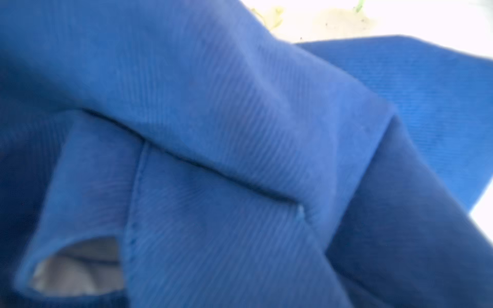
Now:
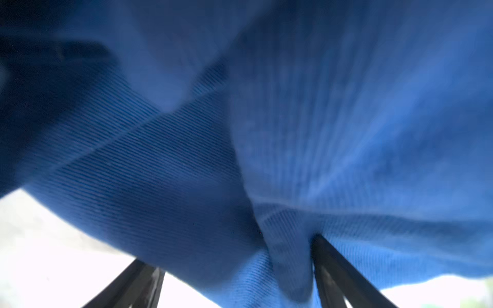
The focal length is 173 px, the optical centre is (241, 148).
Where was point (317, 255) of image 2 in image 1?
moved
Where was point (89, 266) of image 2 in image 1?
out of view
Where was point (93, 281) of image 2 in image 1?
out of view
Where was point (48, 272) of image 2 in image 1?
out of view
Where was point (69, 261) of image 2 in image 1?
out of view
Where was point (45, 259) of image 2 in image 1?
out of view
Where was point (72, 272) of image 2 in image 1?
out of view
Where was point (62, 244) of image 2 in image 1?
out of view
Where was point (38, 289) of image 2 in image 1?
out of view
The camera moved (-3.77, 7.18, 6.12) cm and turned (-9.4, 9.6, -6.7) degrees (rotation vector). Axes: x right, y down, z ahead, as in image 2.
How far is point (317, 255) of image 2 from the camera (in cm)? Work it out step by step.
In image 1: it moved, so can't triangulate
Estimated depth ≈ 8.9 cm
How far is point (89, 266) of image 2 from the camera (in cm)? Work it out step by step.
In image 1: out of view, so can't triangulate
Estimated depth ≈ 9.6 cm
